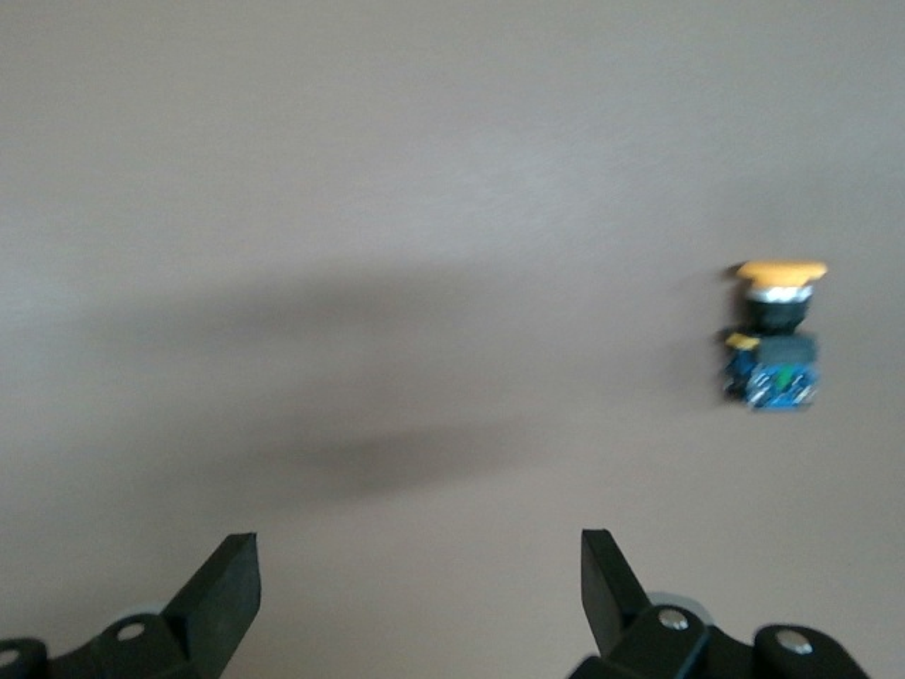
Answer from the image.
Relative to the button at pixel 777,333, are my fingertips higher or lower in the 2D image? The fingertips are lower in the 2D image.
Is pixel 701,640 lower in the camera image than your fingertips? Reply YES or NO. YES.
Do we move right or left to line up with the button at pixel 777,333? I'm going with right.
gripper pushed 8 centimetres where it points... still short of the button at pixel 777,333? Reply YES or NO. YES.
